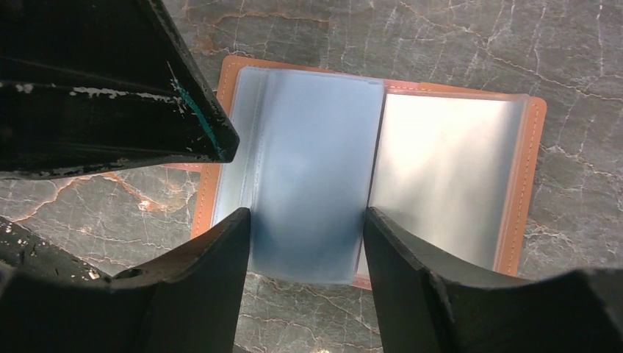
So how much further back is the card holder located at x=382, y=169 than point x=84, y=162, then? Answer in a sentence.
Depth difference is 5.8 cm.
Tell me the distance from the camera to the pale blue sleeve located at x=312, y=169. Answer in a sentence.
I'd say 14.2 cm.
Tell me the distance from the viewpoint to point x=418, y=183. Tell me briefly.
Estimated at 14.5 cm.
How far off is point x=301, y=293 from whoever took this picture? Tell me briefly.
Somewhere near 16.2 cm.
